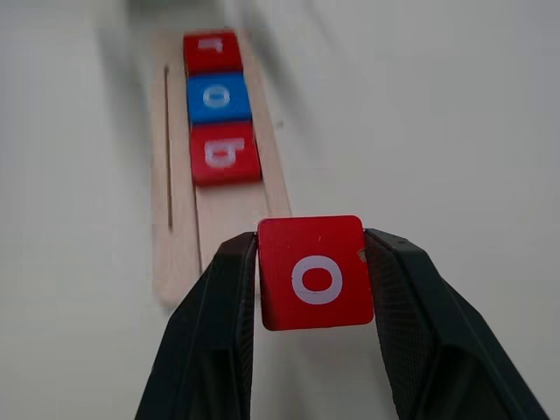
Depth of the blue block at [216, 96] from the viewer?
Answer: 17.1cm from the camera.
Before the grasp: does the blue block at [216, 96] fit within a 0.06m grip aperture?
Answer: Yes
